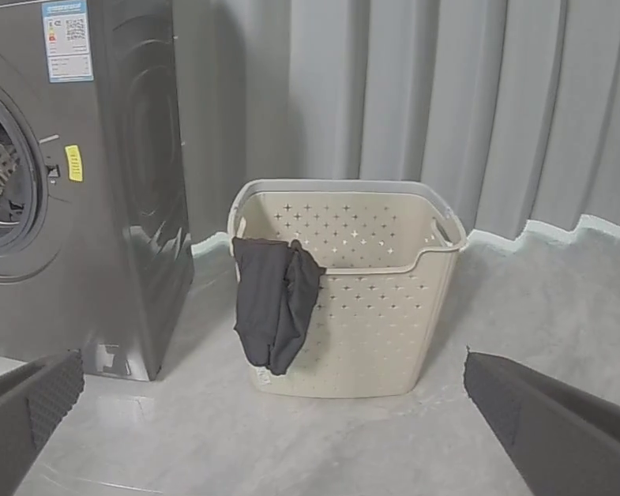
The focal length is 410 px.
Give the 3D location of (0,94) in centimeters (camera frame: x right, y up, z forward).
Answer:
(-46.1, 20.9, 47.6)

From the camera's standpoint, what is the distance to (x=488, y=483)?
657 millimetres

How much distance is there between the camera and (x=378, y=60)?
1.00 meters

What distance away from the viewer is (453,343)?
0.94 metres

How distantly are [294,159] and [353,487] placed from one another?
840 mm

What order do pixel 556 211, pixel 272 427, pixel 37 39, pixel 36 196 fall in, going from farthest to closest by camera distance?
pixel 556 211 > pixel 272 427 > pixel 36 196 > pixel 37 39

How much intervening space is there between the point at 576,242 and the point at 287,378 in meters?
1.11

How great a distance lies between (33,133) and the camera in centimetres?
50.9

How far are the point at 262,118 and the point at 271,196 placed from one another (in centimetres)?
31.3

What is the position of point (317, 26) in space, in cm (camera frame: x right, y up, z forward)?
(2.9, 55.8, 94.2)

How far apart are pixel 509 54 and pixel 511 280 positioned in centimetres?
63.5

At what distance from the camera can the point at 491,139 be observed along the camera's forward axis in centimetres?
114.8

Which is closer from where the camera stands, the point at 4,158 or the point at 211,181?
the point at 4,158

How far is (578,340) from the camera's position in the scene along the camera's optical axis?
0.93 metres

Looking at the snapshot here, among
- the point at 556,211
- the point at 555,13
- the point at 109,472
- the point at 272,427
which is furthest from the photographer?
the point at 556,211

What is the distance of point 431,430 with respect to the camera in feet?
2.47

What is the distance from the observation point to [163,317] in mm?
825

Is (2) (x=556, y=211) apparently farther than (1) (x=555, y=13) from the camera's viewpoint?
Yes

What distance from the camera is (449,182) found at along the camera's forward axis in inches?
46.38

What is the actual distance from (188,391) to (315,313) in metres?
0.33

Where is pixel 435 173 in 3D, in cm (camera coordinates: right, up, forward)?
(37.1, 20.9, 117.4)

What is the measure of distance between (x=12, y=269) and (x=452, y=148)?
3.648ft
